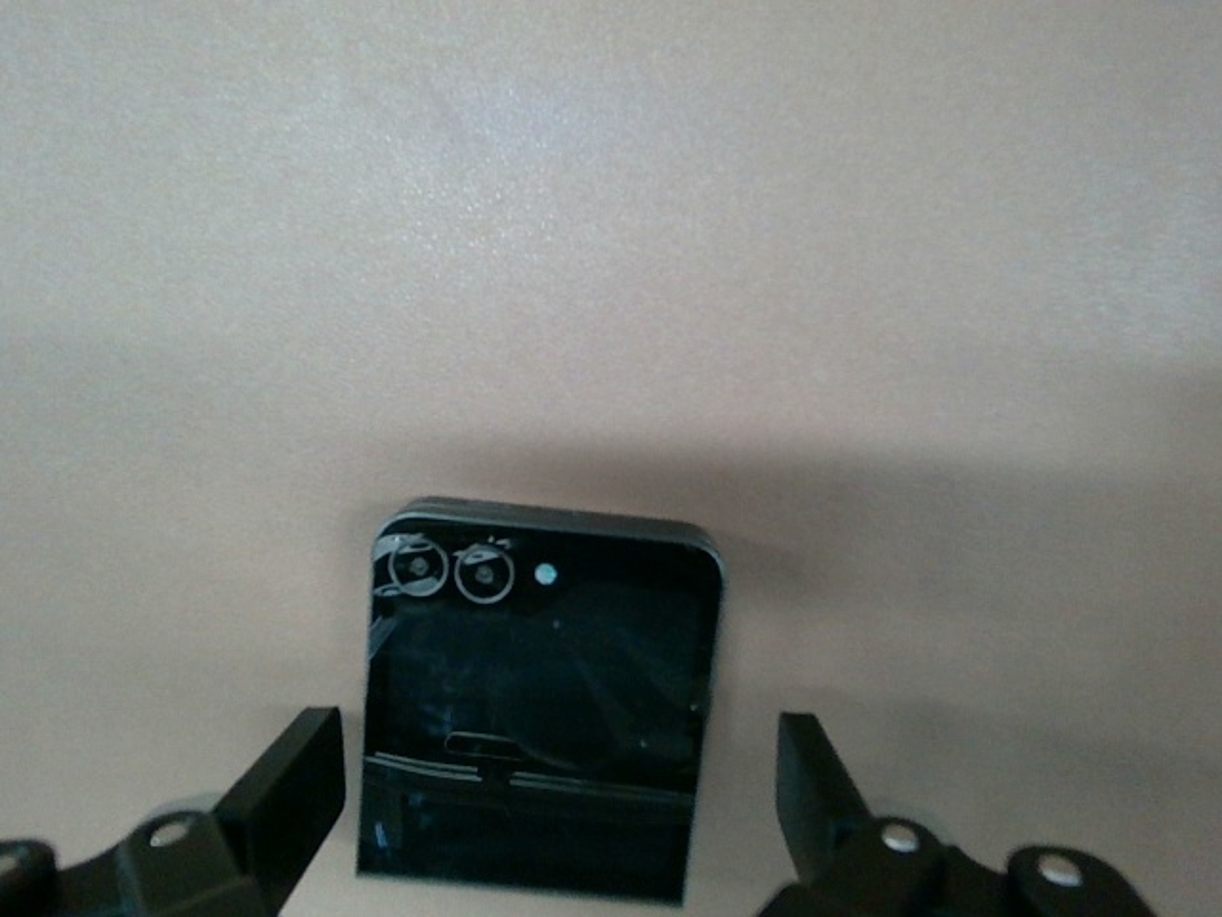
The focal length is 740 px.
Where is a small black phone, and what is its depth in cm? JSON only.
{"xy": [541, 717], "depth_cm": 15.0}
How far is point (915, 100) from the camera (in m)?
0.15
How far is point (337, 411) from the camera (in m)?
0.16
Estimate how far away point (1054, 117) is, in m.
0.15
